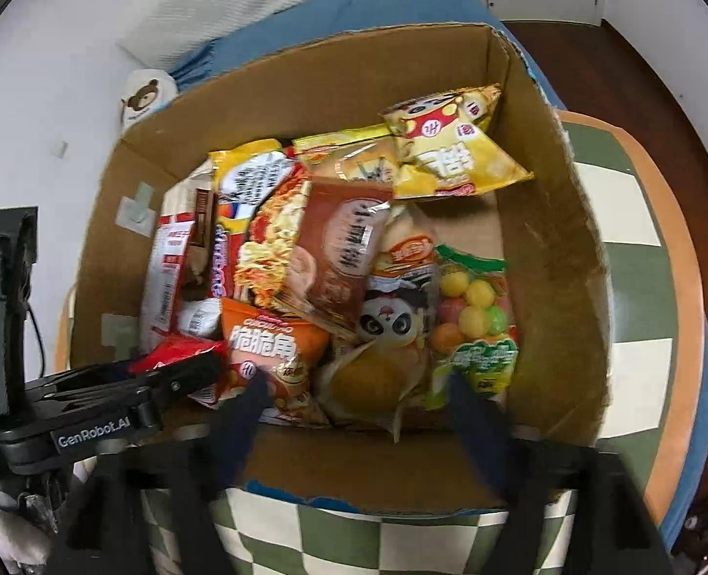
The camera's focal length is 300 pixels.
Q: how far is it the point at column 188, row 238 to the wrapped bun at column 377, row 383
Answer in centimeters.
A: About 17.8 cm.
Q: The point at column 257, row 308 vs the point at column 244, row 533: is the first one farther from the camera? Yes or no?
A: No.
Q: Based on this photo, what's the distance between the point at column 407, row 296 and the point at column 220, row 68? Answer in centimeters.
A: About 129.9 cm.
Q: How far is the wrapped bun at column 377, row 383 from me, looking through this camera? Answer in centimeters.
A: About 16.8 cm.
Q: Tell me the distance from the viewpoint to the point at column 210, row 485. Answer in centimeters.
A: About 6.0 cm.
